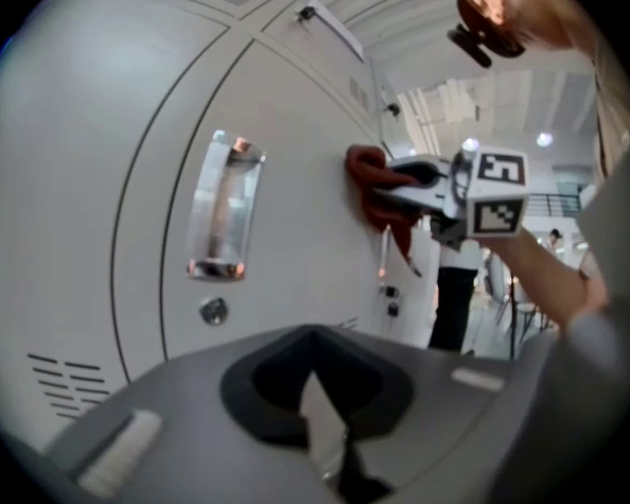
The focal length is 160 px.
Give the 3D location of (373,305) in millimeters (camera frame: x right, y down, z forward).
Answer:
(111, 100, 286)

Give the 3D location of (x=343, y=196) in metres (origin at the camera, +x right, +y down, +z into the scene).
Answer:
(0.037, -0.071, 0.198)

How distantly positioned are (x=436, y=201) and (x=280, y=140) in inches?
7.26

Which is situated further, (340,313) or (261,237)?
(340,313)

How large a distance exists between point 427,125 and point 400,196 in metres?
5.851

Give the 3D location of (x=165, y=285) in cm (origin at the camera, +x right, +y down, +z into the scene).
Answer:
(-9.3, 2.2, 7.7)

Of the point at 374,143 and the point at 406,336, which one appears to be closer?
the point at 374,143

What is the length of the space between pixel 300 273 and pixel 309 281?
0.016 m

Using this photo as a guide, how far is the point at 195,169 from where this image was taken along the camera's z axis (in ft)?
0.275

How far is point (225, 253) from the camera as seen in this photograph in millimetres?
104

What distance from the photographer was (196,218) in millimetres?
89

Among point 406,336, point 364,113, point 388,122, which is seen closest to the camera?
point 364,113

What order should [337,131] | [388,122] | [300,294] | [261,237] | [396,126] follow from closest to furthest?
[261,237] < [300,294] < [337,131] < [388,122] < [396,126]

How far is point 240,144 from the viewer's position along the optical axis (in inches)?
4.04

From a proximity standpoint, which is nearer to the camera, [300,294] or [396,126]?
[300,294]

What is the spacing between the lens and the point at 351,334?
96 mm

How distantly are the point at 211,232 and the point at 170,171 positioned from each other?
49mm

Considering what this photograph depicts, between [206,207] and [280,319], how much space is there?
0.113 m

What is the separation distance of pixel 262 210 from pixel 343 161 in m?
0.139

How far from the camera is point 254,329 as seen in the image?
12.2 cm

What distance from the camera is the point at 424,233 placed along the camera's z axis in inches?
20.20

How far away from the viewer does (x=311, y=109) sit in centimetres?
15.1

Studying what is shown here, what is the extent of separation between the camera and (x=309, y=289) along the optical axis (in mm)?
164
